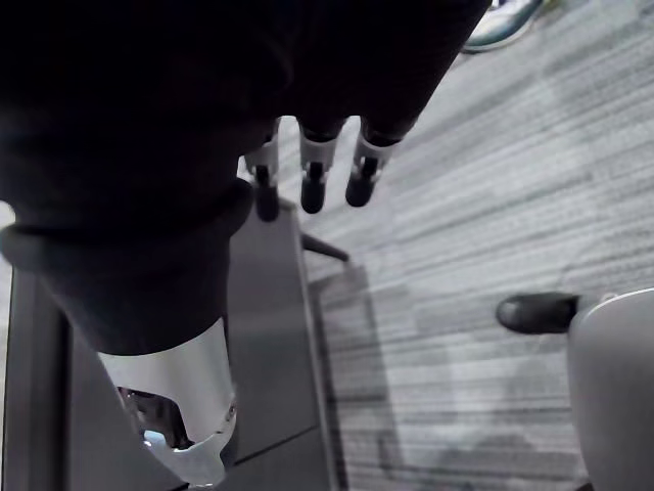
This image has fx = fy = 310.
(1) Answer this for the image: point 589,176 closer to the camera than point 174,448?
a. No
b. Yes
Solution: a. No
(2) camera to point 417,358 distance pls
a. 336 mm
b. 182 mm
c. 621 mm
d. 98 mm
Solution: c. 621 mm
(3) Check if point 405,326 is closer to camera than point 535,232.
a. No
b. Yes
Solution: a. No
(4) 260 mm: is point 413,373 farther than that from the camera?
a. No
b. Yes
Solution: b. Yes
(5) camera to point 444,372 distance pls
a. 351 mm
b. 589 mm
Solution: b. 589 mm
